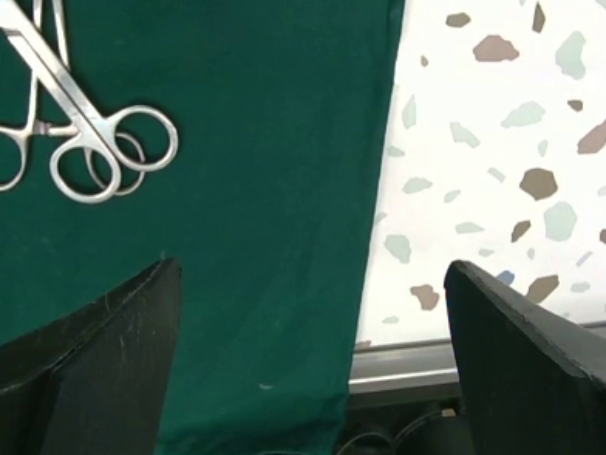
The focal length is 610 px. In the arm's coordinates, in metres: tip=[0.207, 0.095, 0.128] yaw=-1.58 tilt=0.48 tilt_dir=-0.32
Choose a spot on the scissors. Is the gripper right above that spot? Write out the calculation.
Scissors: at (91, 132)
Spot straight below the gripper: (271, 131)
Gap right in the image ≈ -0.072 m
Gap up in the image ≈ 0.004 m
Image right, in the arm's axes = (cos(yaw), sin(yaw)) = (cos(-1.58), sin(-1.58)) = (-0.009, -1.000)
Image up, in the arm's axes = (-sin(yaw), cos(yaw)) = (1.000, -0.009)
Move = gap right * image right + gap up * image up = -0.072 * (-0.009, -1.000) + 0.004 * (1.000, -0.009) = (0.005, 0.072) m
New position = tip + move = (0.207, 0.095) + (0.005, 0.072) = (0.212, 0.167) m
Distance to move = sqrt(0.005^2 + 0.072^2) = 0.072 m
Lined up (within 0.02 m)? 0.072 >= 0.02, so no
